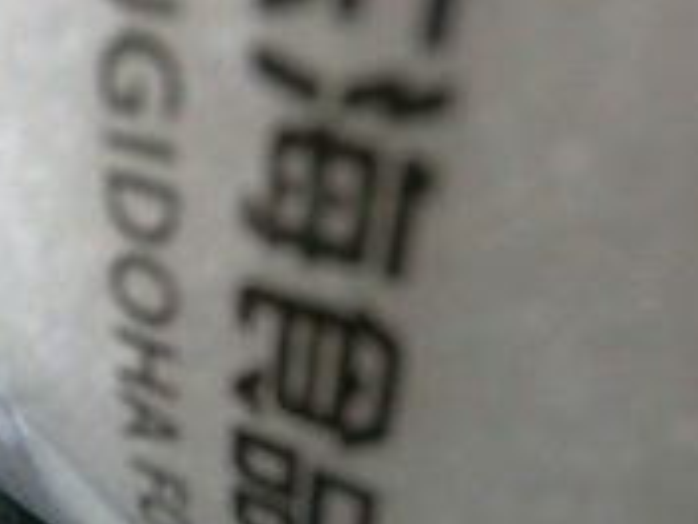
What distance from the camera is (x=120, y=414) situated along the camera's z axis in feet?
0.227

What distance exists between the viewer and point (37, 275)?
2.66 inches

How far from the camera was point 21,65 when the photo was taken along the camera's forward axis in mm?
56

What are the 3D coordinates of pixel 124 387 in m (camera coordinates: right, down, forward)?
(-0.018, 0.010, 0.068)

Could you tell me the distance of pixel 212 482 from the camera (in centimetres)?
6.2

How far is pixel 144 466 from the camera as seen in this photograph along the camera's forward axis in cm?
7.1

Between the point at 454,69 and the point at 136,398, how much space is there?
0.122ft

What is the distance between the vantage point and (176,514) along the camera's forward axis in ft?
0.217

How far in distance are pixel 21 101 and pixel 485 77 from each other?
0.101 ft

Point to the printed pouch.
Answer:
(525, 267)

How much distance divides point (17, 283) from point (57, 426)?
0.048ft

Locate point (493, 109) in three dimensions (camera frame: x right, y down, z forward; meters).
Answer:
(0.007, -0.007, 0.046)

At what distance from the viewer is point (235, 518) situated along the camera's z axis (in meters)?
0.061

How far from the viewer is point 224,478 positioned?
6.0cm
